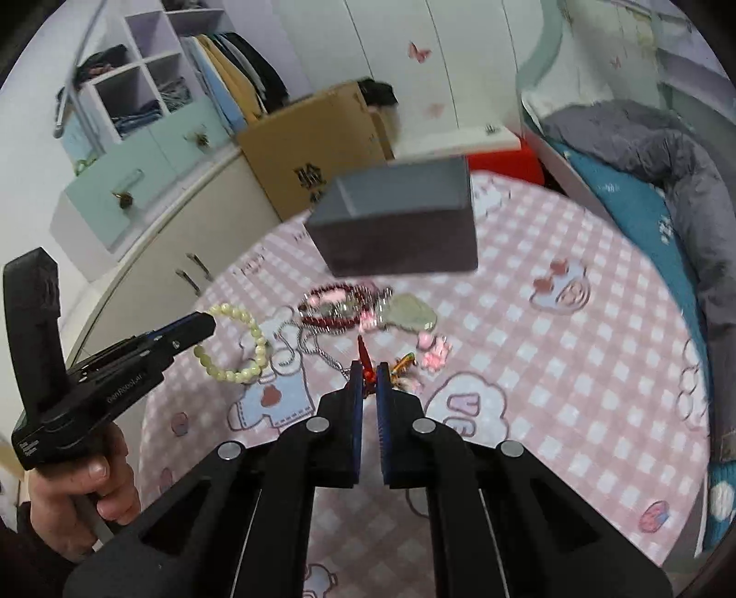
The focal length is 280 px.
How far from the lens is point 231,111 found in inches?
34.84

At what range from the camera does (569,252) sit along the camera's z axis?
206 millimetres

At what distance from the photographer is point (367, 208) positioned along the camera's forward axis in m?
0.31

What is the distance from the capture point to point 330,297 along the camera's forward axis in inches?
10.33

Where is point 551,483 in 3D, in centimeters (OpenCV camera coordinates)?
(4.2, 4.2, 4.5)

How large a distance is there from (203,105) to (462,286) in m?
1.21

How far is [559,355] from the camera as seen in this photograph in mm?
158

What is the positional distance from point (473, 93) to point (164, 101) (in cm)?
146.0

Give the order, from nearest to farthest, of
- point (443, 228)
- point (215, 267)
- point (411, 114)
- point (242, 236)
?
1. point (443, 228)
2. point (215, 267)
3. point (242, 236)
4. point (411, 114)

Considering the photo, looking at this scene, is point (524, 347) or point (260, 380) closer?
point (524, 347)

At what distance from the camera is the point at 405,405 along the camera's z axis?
8.4 centimetres

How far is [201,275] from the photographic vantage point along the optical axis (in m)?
0.76

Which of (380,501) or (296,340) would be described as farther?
(296,340)

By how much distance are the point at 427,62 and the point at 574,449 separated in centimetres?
163.2

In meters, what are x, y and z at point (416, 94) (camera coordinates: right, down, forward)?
(0.262, -1.103, 1.216)

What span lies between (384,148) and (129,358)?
134.6 cm

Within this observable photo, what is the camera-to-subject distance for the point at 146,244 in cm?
57.7
